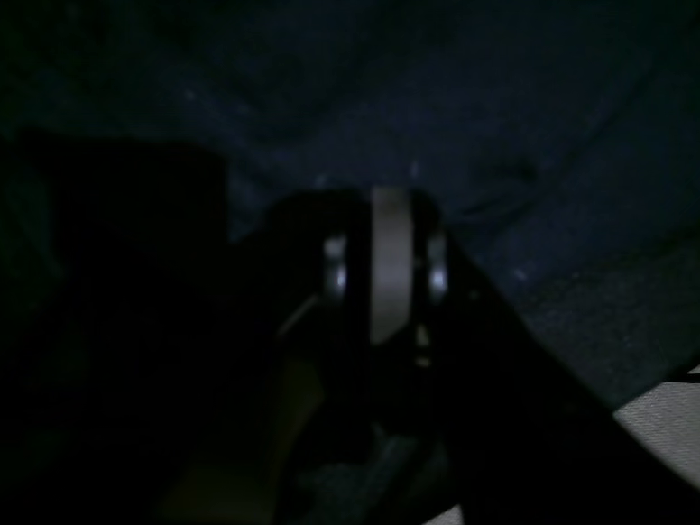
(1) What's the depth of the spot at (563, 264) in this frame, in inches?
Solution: 6.1in
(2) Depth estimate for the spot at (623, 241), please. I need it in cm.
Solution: 15.5cm
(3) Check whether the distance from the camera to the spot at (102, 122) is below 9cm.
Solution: no
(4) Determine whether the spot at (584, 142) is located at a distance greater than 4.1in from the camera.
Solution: yes
